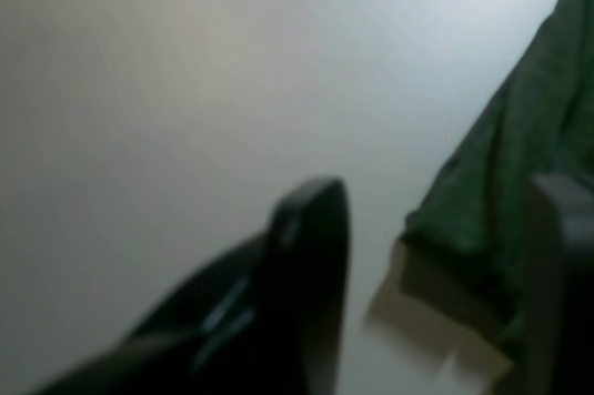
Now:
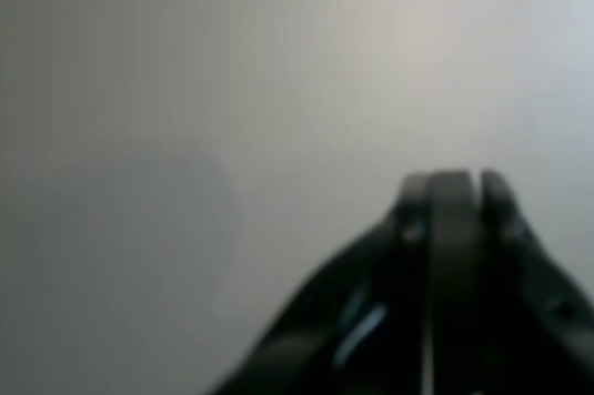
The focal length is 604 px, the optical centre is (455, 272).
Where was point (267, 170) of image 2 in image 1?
out of view
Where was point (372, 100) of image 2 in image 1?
out of view
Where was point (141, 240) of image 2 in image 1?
out of view
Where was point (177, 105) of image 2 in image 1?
out of view
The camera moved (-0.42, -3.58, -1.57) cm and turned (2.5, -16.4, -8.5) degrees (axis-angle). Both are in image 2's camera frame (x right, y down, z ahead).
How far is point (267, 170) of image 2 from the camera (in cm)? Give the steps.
In image 1: out of view, so can't triangulate
Depth by eye ~ 22.8 cm
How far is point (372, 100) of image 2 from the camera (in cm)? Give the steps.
In image 1: out of view, so can't triangulate
Depth by eye ~ 23.7 cm
